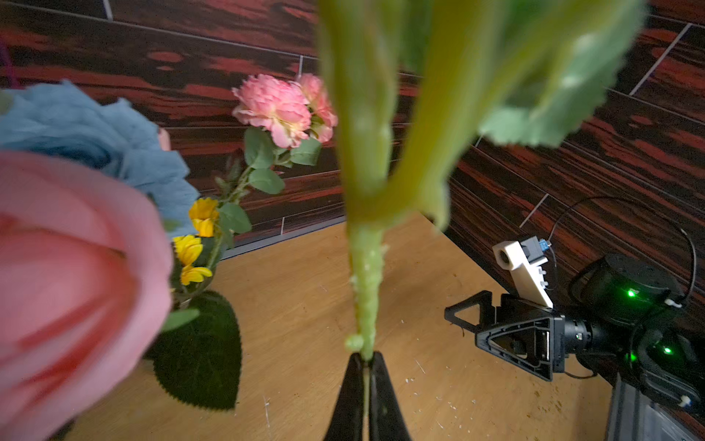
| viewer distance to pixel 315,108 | 0.289 m |
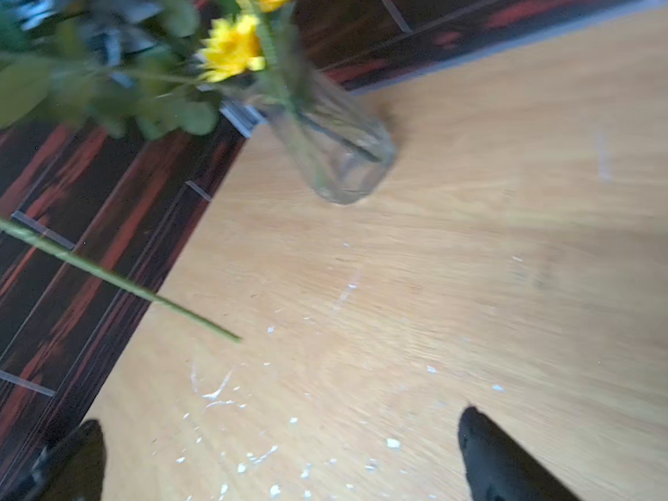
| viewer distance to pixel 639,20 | 0.360 m |
